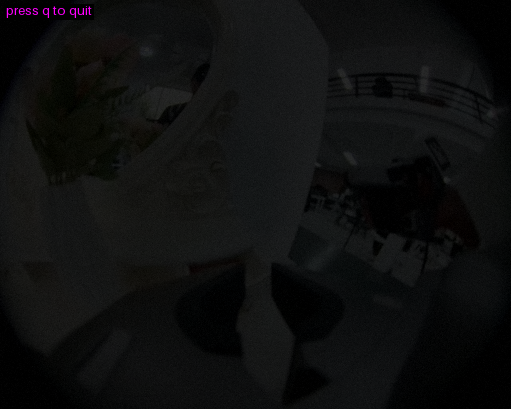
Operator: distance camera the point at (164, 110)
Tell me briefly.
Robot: About 17.3 cm.
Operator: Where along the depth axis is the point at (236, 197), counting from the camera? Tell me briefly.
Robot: Somewhere near 37.5 cm.
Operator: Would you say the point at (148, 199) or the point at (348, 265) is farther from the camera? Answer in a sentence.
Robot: The point at (348, 265) is farther.
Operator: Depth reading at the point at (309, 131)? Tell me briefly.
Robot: Depth: 48.1 cm.
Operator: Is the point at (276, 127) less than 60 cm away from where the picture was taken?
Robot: Yes
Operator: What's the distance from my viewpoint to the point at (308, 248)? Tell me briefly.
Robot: Around 205.1 cm.
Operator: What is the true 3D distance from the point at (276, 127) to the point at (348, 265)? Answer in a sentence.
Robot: It comes to 251.0 cm.
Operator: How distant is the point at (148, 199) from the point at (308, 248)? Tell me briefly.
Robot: ~234.1 cm
